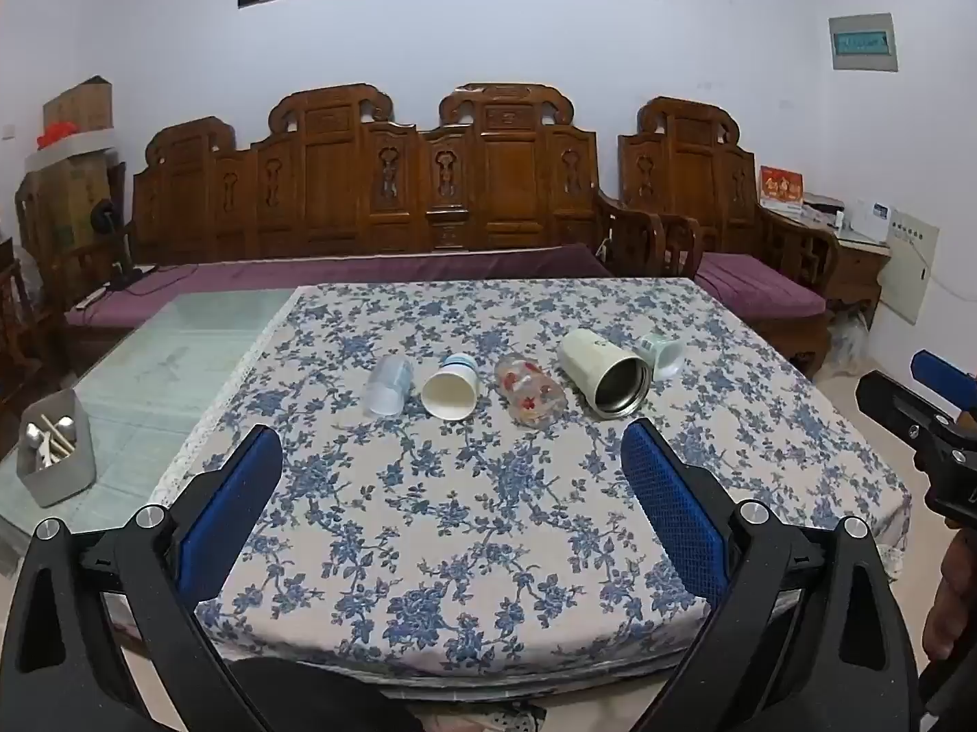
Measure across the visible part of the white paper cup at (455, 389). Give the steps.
Physical size: about 6.5 cm
Opposite edges: (435, 373), (475, 405)
Apparent size = sqrt((475 - 435)^2 + (405 - 373)^2) = 51 px
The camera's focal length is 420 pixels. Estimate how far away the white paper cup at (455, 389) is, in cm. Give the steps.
Depth = focal length * physical size / apparent size = 420 * 6.5 / 51 = 53.5 cm
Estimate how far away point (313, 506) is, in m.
0.396
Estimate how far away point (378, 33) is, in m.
1.407
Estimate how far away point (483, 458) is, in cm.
46.3
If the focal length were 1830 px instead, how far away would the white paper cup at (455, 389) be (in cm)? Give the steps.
Depth = focal length * physical size / apparent size = 1830 * 6.5 / 51 = 233.2 cm
